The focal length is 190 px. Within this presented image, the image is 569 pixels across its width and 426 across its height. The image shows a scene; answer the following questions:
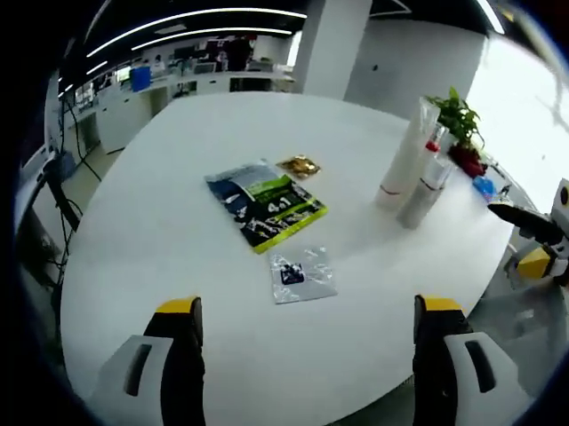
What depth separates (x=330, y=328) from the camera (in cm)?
15.1

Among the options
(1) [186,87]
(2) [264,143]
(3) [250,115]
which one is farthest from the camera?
(1) [186,87]

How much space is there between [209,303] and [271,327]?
61mm

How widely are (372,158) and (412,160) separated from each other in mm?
212

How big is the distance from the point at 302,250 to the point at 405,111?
291.8 centimetres

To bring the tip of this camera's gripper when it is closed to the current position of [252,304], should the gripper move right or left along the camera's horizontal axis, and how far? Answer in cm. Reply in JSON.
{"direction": "left", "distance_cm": 4.3}

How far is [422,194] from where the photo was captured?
0.223 m

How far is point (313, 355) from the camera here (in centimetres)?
13.1

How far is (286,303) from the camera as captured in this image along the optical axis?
0.163 meters

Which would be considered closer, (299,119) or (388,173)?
(388,173)

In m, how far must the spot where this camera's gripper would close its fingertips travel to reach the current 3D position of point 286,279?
0.057

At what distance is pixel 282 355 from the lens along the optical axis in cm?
12.8

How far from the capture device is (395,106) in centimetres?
223.1

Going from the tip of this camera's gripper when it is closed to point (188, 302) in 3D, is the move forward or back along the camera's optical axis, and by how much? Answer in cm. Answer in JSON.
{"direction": "back", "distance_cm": 3.9}

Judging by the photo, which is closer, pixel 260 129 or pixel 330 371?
pixel 330 371

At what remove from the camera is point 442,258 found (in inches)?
9.31

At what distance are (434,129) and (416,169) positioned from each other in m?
0.075

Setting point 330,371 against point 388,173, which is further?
point 388,173

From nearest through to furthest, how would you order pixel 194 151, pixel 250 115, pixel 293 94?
pixel 194 151
pixel 250 115
pixel 293 94

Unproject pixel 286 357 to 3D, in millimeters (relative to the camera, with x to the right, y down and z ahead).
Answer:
(-13, 117, 127)

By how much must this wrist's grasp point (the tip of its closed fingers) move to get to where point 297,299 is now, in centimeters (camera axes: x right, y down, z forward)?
(-0.2, 2.6, 4.2)

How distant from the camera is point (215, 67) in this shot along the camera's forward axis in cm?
221.3

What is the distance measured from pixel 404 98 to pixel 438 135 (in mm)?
2761

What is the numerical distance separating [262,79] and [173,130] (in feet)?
8.856

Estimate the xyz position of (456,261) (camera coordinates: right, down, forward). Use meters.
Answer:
(0.265, 0.073, 0.238)

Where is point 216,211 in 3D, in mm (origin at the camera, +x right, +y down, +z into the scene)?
(-109, -9, 221)

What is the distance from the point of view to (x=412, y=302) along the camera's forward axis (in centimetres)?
18.0
